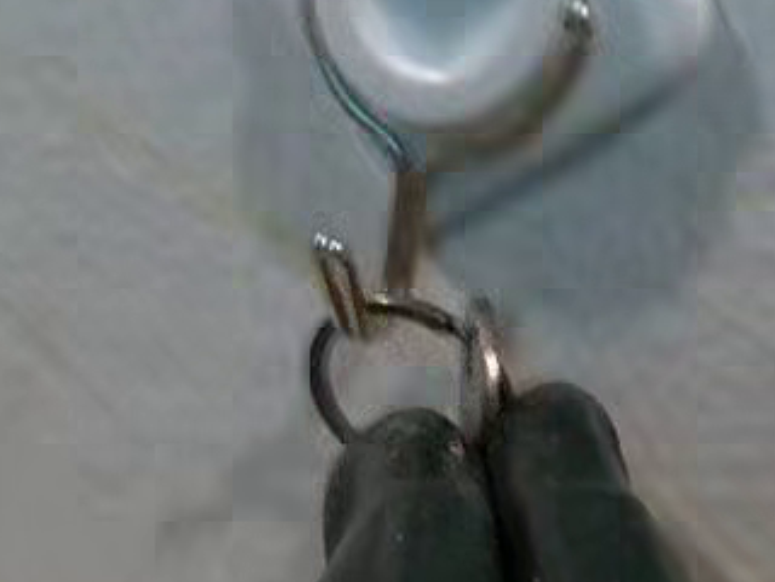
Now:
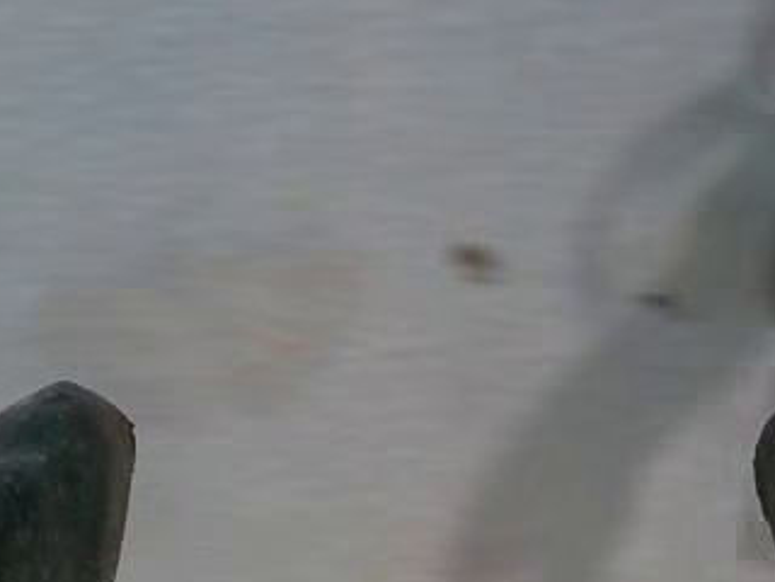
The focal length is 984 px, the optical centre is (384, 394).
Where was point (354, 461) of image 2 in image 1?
out of view
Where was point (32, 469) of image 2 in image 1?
on the gripper
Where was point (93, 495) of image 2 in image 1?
on the gripper
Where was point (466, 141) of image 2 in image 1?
out of view
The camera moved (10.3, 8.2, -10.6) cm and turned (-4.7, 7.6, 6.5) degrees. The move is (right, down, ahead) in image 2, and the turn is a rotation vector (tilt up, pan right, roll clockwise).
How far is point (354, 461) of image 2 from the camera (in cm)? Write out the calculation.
Same point in image 1: out of view, so can't triangulate
Depth by eye ~ 21.7 cm
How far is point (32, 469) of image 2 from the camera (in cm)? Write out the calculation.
Same point in image 1: it moves with the camera, so can't triangulate
Depth by eye ~ 7.9 cm
